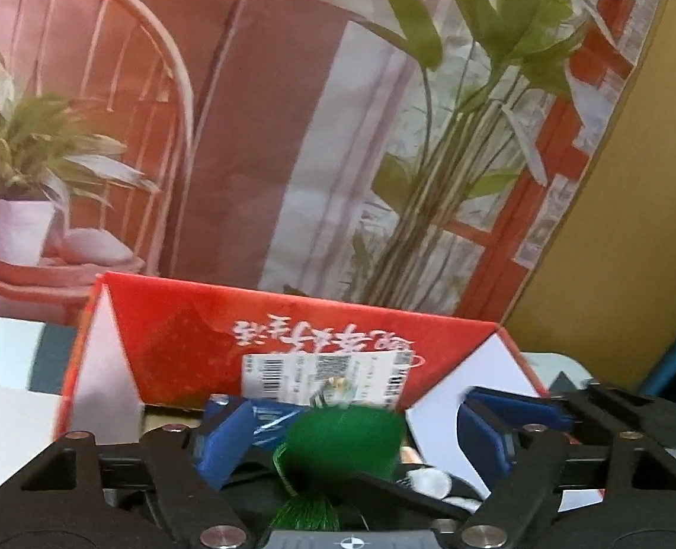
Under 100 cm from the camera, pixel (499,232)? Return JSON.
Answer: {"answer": true}
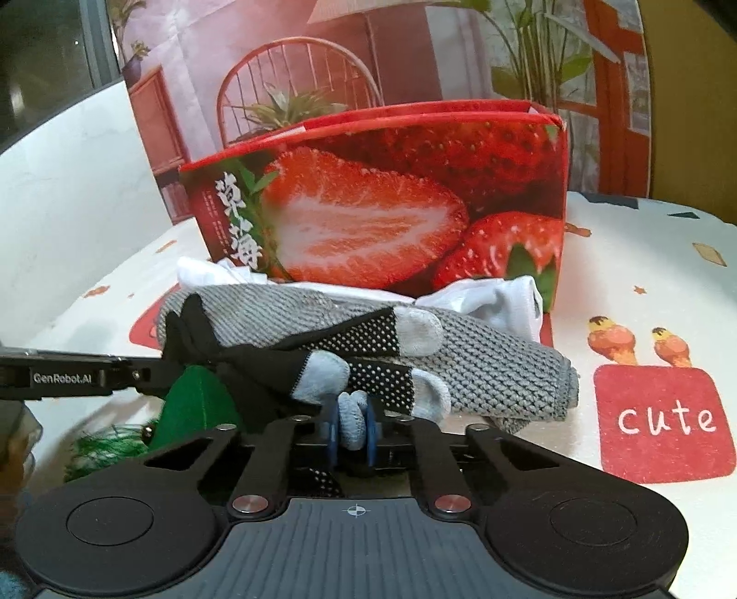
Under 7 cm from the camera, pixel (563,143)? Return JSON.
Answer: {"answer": false}
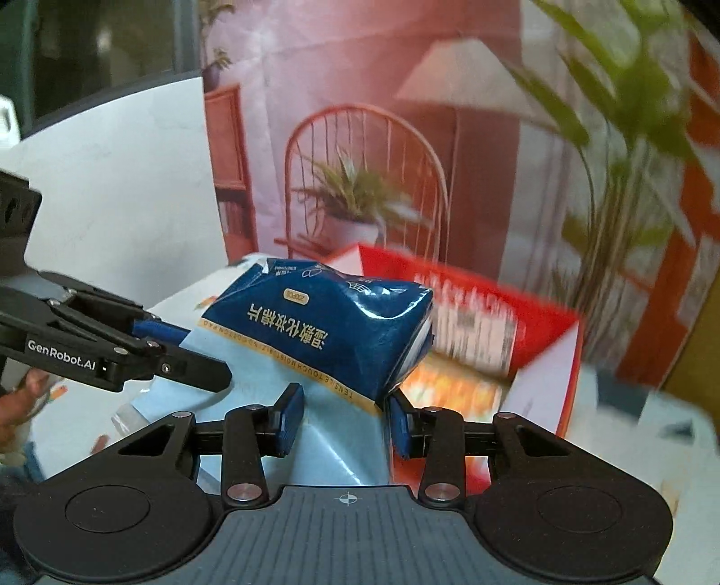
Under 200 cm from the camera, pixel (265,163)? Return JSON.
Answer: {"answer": true}
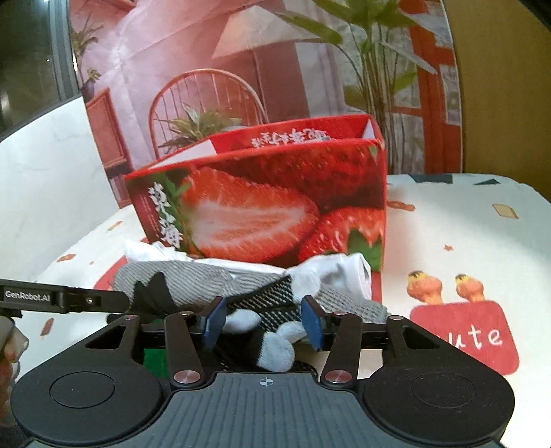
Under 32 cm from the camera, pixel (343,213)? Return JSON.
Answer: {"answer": true}
